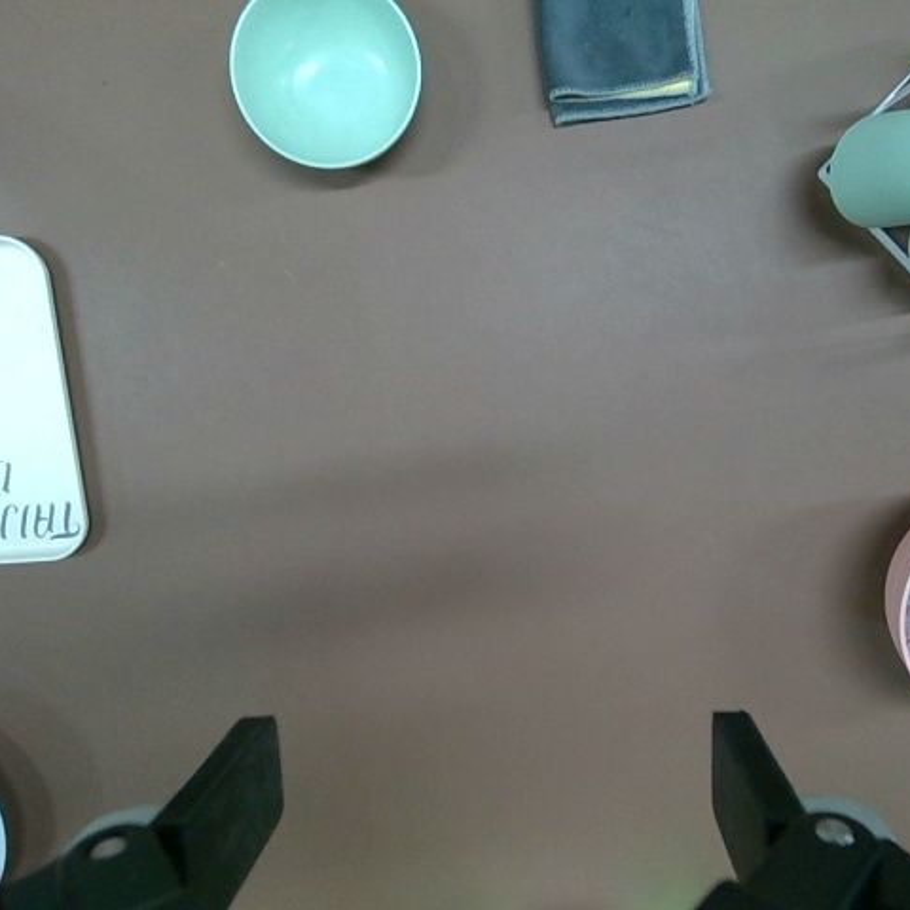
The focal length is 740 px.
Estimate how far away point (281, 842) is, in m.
0.667
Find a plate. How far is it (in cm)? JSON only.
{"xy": [8, 482], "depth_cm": 61.3}
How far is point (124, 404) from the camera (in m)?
0.605
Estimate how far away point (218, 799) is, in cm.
12.0
